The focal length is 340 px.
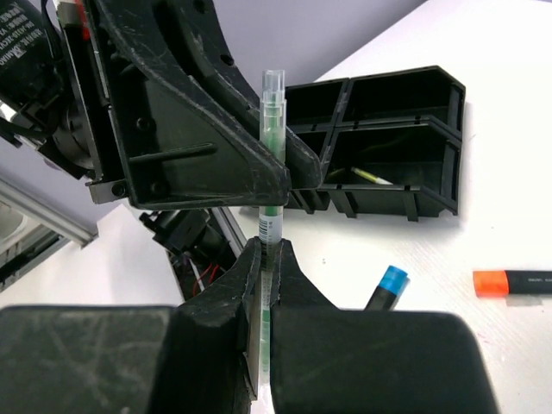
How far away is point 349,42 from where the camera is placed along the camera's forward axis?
2.641ft

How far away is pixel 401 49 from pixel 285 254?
28.23 inches

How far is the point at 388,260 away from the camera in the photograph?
0.45 meters

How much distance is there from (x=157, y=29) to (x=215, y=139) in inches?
2.32

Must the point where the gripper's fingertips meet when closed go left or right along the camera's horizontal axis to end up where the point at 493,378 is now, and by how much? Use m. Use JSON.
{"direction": "right", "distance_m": 0.219}

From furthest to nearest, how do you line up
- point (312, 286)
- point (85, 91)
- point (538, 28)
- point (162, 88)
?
point (538, 28) → point (85, 91) → point (162, 88) → point (312, 286)

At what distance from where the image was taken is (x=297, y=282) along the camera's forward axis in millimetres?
95

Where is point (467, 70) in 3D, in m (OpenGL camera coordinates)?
(0.326, 0.238, -0.595)

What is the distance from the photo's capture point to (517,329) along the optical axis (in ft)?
1.16

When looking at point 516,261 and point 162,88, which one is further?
point 516,261

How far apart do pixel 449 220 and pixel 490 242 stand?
5.6 cm

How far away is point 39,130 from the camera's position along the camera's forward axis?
21.9 centimetres

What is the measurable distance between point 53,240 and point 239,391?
940mm

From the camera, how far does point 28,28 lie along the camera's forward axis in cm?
18.3

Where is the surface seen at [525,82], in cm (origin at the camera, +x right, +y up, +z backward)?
(38.4, 19.4, -53.0)

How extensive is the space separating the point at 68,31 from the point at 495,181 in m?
0.49

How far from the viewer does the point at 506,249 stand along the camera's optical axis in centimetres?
40.3

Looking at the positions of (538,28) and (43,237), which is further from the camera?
(43,237)

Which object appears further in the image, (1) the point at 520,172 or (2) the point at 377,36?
(2) the point at 377,36

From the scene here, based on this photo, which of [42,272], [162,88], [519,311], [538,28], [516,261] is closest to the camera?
[162,88]

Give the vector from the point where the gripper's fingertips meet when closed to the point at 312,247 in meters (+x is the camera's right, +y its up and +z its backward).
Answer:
(0.050, -0.046, -0.365)

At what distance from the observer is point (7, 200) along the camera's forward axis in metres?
0.64

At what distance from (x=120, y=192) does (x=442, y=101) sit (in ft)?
1.80

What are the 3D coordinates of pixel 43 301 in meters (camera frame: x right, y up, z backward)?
(-0.500, -0.202, -0.697)

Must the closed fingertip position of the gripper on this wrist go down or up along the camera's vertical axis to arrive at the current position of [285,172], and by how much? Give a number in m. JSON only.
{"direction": "up", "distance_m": 0.030}

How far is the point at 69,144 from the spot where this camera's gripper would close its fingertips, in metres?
0.16

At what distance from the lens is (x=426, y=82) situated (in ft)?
1.77
